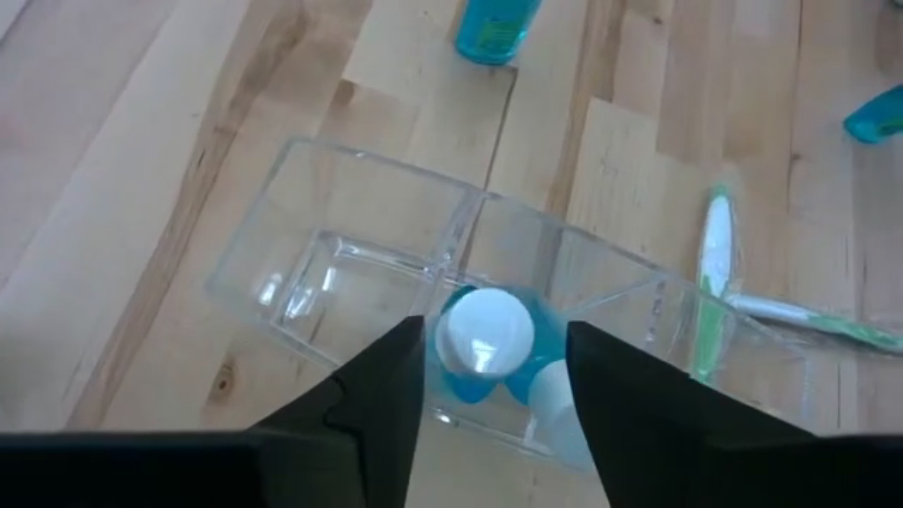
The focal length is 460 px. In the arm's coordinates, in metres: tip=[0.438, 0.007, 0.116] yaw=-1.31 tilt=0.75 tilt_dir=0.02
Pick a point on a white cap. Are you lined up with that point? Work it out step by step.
White cap: pixel (484, 333)
Where the gripper would land if lowered vertically: (494, 339)
Offset right in the picture ~ -0.002 m
Offset up in the picture ~ 0.001 m
Picture right, in the arm's axes = (cos(yaw), sin(yaw)) = (cos(-1.31), sin(-1.31)) = (0.258, -0.966)
Picture up, in the arm's axes = (-sin(yaw), cos(yaw)) = (0.966, 0.258)
Move = offset right * picture right + offset up * picture up = -0.002 * (0.258, -0.966) + 0.001 * (0.966, 0.258) = (0.000, 0.002) m
Goal = tip + move = (0.438, 0.007) + (0.000, 0.002) = (0.438, 0.009) m
Length of the move = sqrt(0.000**2 + 0.002**2) = 0.002 m
Lined up (within 0.02 m)? 0.002 < 0.02, so yes
